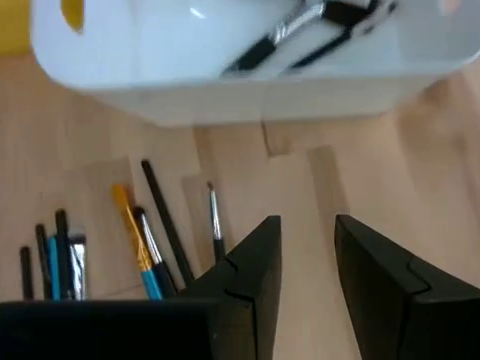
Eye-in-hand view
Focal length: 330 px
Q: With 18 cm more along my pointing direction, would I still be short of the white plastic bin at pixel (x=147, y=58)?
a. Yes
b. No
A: b
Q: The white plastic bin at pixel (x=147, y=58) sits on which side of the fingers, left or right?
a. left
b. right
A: a
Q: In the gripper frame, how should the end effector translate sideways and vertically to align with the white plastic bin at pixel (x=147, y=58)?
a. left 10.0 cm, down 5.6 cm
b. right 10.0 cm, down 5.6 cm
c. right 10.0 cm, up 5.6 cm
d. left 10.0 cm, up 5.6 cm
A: d
